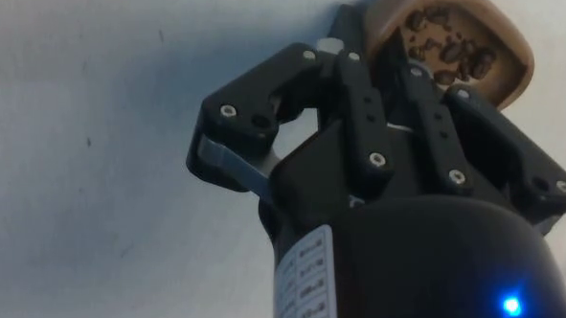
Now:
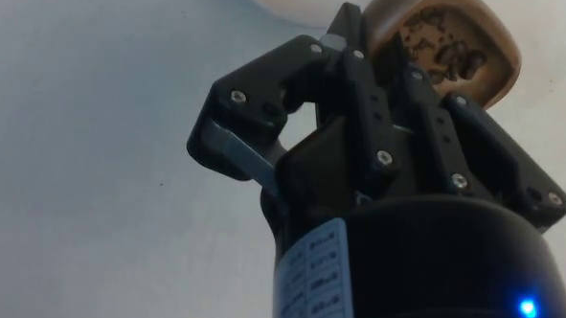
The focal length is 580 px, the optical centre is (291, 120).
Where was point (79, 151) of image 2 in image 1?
out of view
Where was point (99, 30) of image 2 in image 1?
out of view
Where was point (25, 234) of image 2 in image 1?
out of view
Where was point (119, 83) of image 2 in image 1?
out of view
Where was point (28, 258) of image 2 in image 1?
out of view
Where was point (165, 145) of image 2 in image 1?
out of view
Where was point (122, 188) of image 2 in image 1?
out of view
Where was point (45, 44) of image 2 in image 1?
out of view
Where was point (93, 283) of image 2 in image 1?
out of view
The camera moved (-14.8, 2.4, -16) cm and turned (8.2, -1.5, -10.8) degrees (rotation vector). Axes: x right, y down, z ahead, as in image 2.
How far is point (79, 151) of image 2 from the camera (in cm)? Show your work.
In image 1: out of view, so can't triangulate
Depth ≈ 45.4 cm
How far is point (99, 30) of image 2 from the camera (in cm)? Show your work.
In image 1: out of view, so can't triangulate
Depth ≈ 40.3 cm
